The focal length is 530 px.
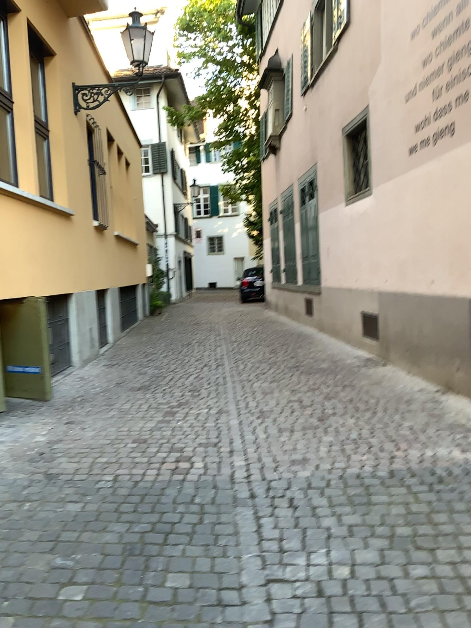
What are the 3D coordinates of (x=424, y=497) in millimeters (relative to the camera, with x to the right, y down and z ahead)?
(1035, 1040, 2865)

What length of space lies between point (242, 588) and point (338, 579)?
1.32 ft

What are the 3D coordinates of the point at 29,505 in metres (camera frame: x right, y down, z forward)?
(-1.13, 1.09, 2.90)

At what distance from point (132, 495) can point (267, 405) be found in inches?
78.5

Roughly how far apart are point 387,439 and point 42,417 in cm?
288

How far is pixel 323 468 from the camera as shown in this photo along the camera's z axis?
3.40 metres

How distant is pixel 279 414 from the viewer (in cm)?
452

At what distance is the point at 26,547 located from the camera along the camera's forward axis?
2457 millimetres

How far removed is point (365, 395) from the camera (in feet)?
16.0

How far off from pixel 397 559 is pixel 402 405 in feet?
7.68

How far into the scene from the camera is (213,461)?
11.8ft

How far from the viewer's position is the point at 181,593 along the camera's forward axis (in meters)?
2.15

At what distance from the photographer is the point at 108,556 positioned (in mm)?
2383

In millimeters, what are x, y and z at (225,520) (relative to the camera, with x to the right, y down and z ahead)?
(-46, 1120, 2764)

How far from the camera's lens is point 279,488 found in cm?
313

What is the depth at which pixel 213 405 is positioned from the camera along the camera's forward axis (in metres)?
4.91

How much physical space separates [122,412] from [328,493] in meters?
2.29
